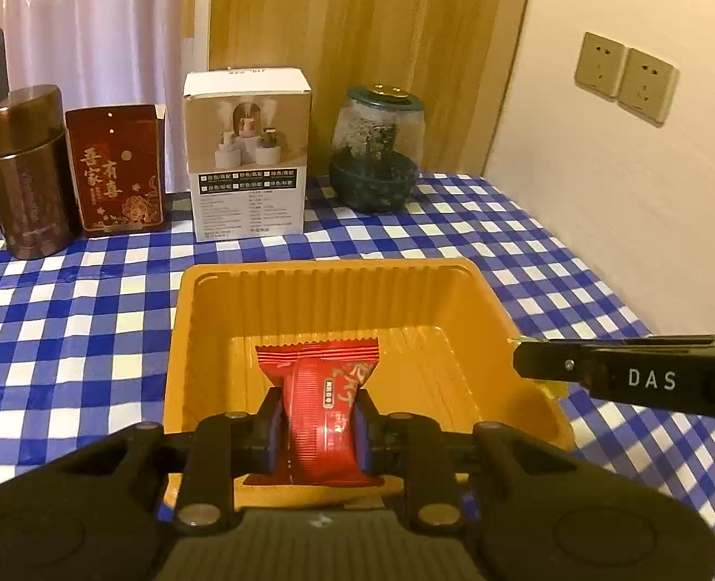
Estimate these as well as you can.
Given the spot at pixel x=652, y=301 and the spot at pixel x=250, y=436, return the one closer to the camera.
the spot at pixel x=250, y=436
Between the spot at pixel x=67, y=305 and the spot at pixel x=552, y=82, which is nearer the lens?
the spot at pixel x=67, y=305
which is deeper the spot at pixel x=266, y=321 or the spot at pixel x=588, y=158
the spot at pixel x=588, y=158
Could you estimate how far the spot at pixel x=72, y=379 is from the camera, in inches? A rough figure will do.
11 in
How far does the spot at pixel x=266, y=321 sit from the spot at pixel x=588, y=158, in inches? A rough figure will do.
21 in
